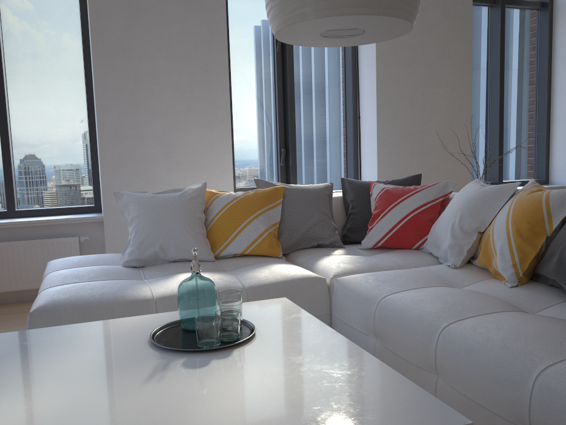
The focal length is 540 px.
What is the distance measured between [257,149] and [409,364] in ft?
10.3

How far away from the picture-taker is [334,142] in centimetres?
506

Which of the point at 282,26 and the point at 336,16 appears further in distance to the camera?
the point at 282,26

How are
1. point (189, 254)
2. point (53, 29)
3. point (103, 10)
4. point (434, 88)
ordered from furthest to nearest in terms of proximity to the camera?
1. point (434, 88)
2. point (53, 29)
3. point (103, 10)
4. point (189, 254)

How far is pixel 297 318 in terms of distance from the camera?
1.82 metres

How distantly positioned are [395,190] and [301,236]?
0.63 meters

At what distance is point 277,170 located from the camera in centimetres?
488

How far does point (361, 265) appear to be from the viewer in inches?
108

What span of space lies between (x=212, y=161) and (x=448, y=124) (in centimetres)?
222

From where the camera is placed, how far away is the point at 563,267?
2047 millimetres

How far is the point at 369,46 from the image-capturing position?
4.69 meters

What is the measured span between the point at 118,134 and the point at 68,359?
2.70m

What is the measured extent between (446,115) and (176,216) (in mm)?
2985

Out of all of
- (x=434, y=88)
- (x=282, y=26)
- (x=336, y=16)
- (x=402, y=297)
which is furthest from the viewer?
(x=434, y=88)

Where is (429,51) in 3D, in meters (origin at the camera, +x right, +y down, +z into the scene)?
(1.29, -1.42, 4.79)

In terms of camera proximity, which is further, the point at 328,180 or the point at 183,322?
the point at 328,180

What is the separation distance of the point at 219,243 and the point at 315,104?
235 cm

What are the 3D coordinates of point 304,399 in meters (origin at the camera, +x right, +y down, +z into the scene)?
(0.05, 0.42, 1.21)

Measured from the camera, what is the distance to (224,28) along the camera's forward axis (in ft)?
13.6

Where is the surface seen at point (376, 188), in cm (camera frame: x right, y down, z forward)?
(58, -15, 336)

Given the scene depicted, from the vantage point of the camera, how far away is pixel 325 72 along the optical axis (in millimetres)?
4966

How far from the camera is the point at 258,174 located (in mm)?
4823

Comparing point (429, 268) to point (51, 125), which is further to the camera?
point (51, 125)
